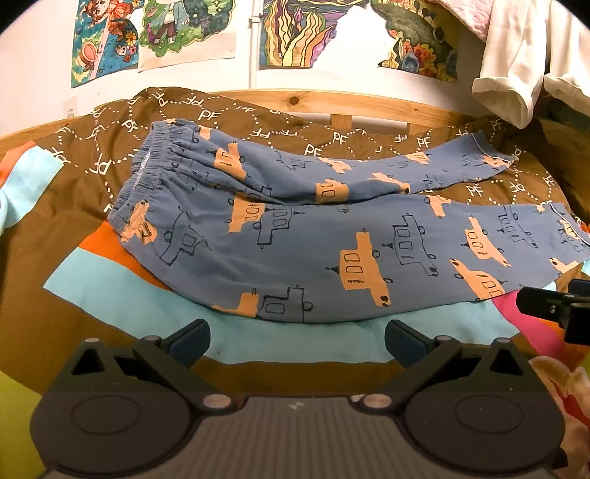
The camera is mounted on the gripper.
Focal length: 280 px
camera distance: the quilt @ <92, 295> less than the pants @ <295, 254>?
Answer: Yes
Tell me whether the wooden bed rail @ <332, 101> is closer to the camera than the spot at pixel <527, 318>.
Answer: No
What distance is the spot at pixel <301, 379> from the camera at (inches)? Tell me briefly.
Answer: The camera is 6.5 inches from the spot at pixel <301, 379>.
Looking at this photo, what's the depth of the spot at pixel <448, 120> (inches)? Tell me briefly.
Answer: Roughly 21.6 inches from the viewpoint.
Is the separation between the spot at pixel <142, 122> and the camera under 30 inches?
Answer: Yes
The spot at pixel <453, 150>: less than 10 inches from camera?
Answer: No
